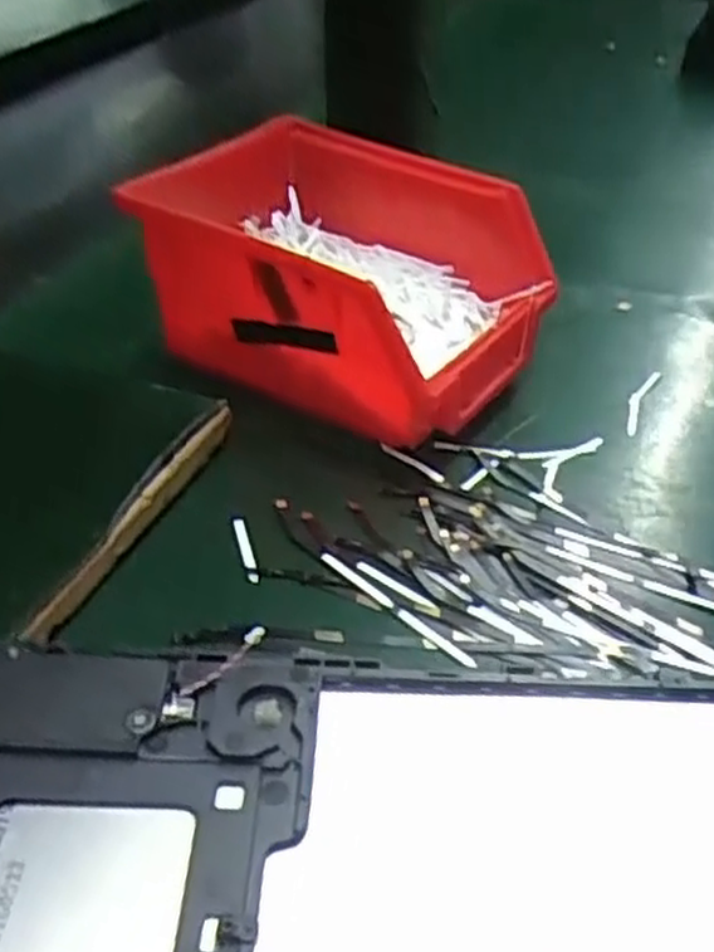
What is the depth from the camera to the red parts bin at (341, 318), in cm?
39.0
